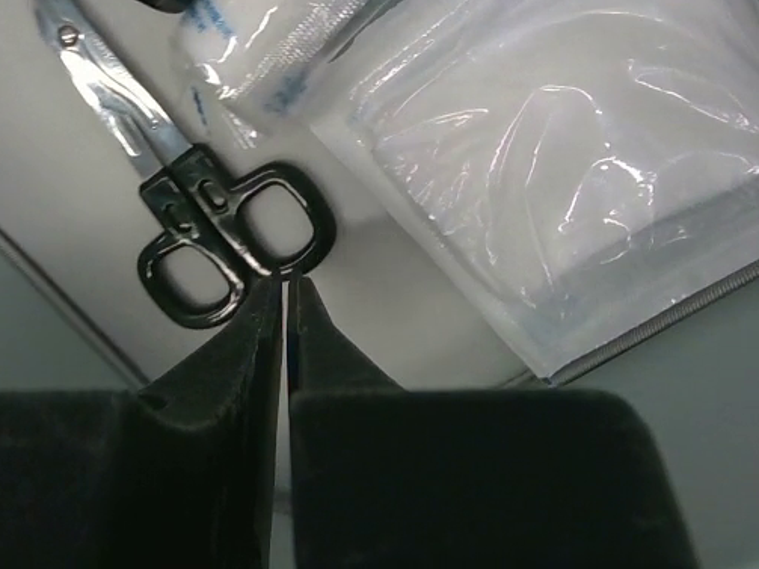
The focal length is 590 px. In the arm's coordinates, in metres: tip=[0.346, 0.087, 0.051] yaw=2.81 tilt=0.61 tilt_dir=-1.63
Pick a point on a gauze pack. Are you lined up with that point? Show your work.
Gauze pack: at (566, 113)
Going straight down, the gripper lands at: (303, 258)
Error right in the image: about 0.067 m
Error up in the image: about 0.042 m
Image right, in the arm's axes = (cos(yaw), sin(yaw)) = (cos(2.81), sin(2.81)) = (-0.946, 0.326)
Image up, in the arm's axes = (-sin(yaw), cos(yaw)) = (-0.326, -0.946)
Move = error right * image right + error up * image up = 0.067 * (-0.946, 0.326) + 0.042 * (-0.326, -0.946) = (-0.077, -0.018) m
Target = tip + move = (0.346, 0.087) + (-0.077, -0.018) = (0.269, 0.069) m
Length of the move = sqrt((-0.077)^2 + (-0.018)^2) = 0.079 m
Lined up (within 0.02 m)? 0.079 >= 0.02, so no
